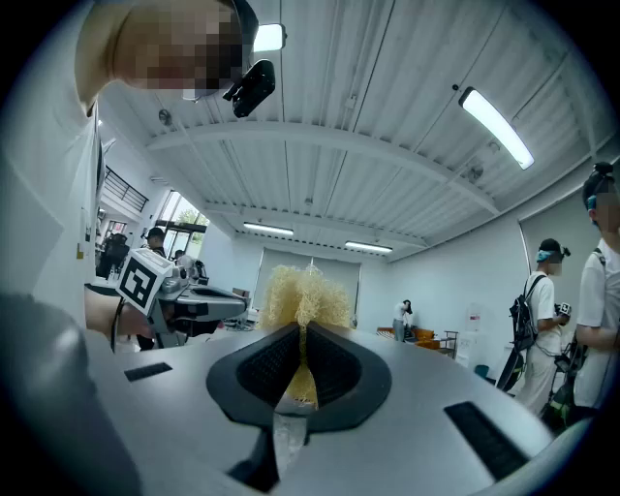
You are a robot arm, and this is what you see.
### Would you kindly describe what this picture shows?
A fisheye view shows a gripper with dark jaws around a pale yellow, bushy-ended object, with several people wearing head-mounted gear in the room around it.

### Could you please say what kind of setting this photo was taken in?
It was taken indoors, in a large room with white walls, a ribbed ceiling and bright strip lights.

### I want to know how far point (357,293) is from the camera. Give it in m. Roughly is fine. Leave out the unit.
4.4

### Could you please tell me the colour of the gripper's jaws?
Black

